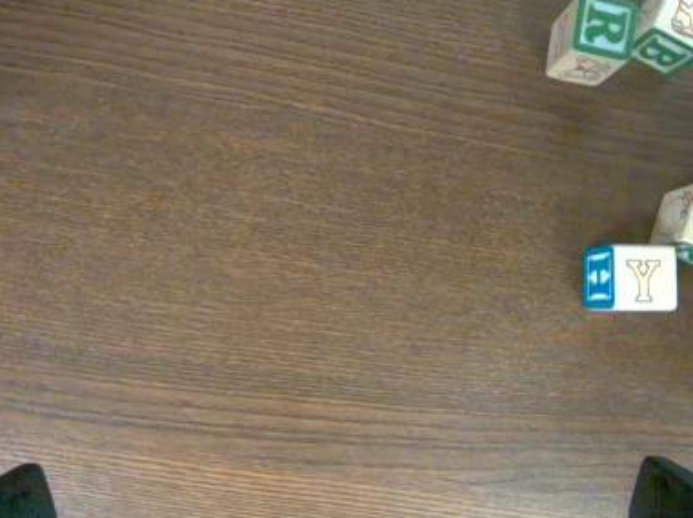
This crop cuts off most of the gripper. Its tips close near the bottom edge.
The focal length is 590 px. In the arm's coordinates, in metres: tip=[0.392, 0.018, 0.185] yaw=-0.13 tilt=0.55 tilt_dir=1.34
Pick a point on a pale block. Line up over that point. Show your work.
Pale block: pixel (630, 271)
Spot straight below the gripper: (318, 391)
Gap right in the image ≈ 0.143 m
Gap up in the image ≈ 0.058 m
Image right, in the arm's axes = (cos(yaw), sin(yaw)) = (cos(-0.13), sin(-0.13)) = (0.992, -0.130)
Image up, in the arm's axes = (-sin(yaw), cos(yaw)) = (0.130, 0.992)
Move = gap right · image right + gap up · image up = 0.143 · (0.992, -0.130) + 0.058 · (0.130, 0.992) = (0.149, 0.039) m
New position = tip + move = (0.392, 0.018) + (0.149, 0.039) = (0.541, 0.057) m
Distance to move = √(0.149² + 0.039²) = 0.154 m
Lined up before the move (within 0.02 m)? 0.154 ≥ 0.02, so no
